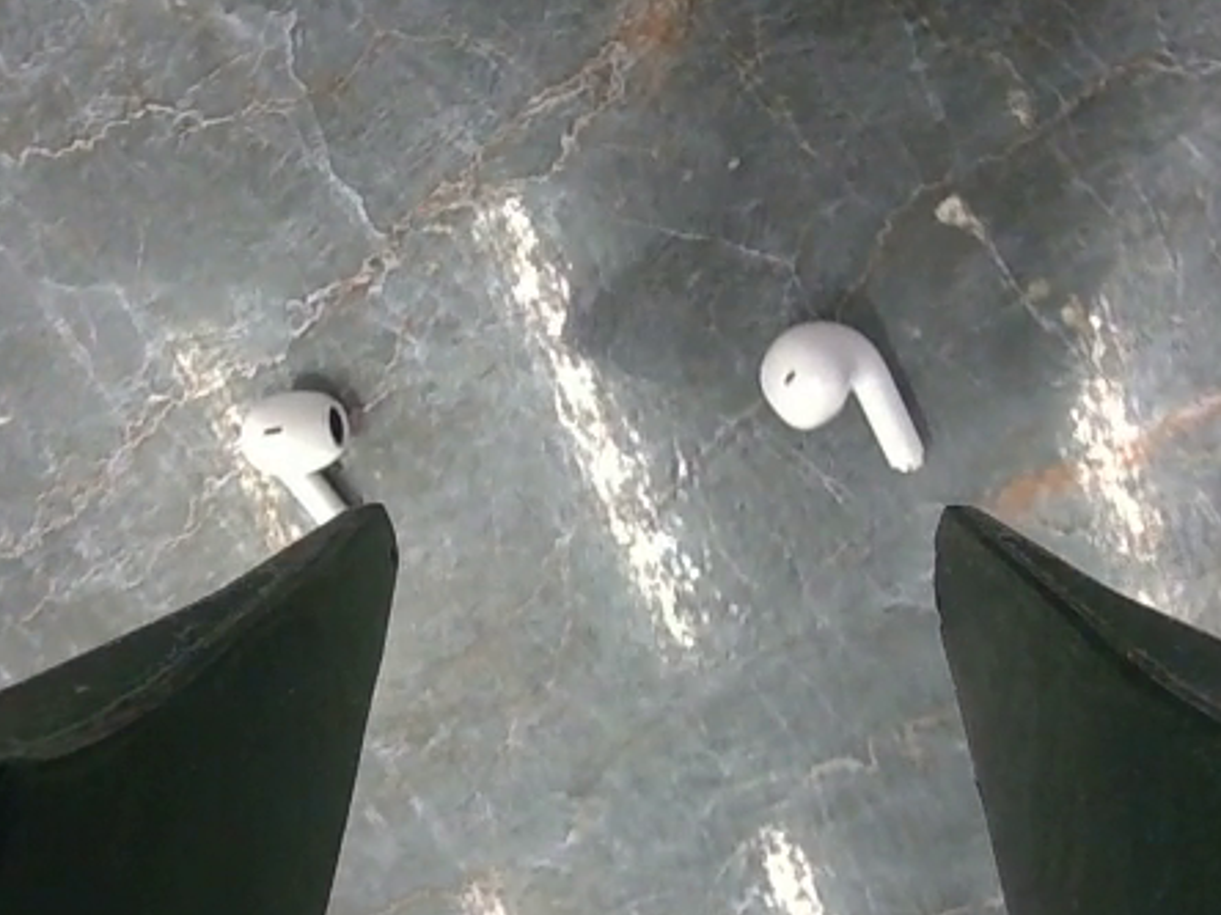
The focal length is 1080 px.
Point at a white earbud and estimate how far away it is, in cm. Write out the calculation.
Location: (820, 366)
Edge pixels: (765, 354), (908, 413)
Apparent size = √((908 - 765)² + (413 - 354)²) = 155 px
Physical size ≈ 2.6 cm
Depth = focal length × physical size / apparent size = 1080 × 2.6 / 155 = 18.1 cm
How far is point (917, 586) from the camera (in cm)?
19.0
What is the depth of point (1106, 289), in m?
0.166
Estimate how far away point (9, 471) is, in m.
0.222
